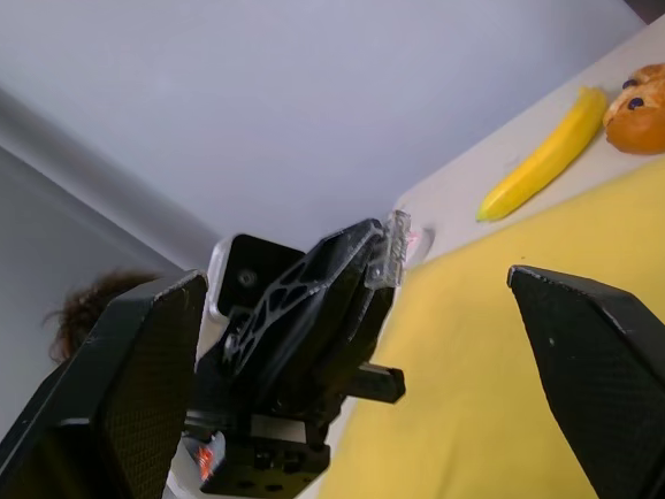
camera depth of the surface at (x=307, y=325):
5.1 in
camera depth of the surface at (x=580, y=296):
3.0 in
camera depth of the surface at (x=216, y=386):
5.9 in
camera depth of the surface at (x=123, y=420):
2.4 in
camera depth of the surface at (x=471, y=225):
23.3 in
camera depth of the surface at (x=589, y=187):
15.9 in
